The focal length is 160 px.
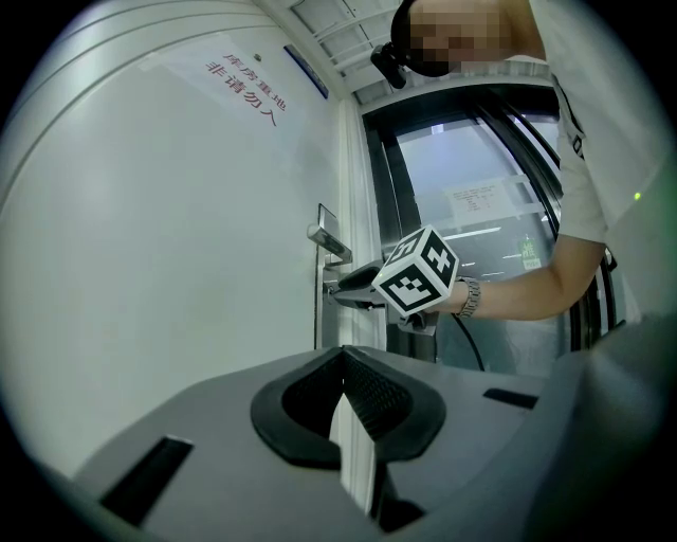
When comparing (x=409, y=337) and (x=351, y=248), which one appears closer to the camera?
(x=351, y=248)

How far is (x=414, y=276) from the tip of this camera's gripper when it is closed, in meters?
0.092

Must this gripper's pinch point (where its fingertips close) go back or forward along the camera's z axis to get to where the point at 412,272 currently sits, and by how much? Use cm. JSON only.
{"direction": "forward", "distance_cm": 4.1}

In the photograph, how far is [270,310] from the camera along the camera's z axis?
0.671ft

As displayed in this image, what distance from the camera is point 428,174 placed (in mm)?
746

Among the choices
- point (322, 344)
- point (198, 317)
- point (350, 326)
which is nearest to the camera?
point (198, 317)

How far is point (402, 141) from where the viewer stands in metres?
0.882

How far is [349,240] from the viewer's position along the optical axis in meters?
0.394

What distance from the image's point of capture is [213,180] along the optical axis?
0.148 meters

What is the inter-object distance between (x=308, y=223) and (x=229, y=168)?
169 millimetres

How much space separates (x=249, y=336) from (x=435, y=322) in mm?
274

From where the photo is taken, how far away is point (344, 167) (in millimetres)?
468

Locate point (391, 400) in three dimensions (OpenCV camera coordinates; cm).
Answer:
(2.5, 6.2, 6.1)

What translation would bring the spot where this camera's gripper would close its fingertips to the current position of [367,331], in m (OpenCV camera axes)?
(0.060, 0.098, 0.264)

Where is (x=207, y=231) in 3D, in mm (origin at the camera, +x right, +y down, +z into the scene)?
(-145, -43, 144)

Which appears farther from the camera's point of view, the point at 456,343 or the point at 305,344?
the point at 456,343

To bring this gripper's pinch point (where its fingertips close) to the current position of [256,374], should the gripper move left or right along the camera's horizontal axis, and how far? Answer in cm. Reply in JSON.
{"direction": "left", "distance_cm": 5.0}

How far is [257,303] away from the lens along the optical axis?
0.624 feet

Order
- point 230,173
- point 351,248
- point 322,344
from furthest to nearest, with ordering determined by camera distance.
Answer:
point 351,248 → point 322,344 → point 230,173

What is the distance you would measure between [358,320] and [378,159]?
94.0cm

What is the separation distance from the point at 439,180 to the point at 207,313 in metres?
1.027

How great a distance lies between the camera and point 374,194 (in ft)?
2.548

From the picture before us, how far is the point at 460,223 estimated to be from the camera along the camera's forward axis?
62.7cm

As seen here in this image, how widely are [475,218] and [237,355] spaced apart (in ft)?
3.052

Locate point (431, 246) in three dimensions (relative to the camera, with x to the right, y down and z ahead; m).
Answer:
(0.097, -0.026, 0.155)

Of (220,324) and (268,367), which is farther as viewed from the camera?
(220,324)

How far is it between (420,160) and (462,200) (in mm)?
373
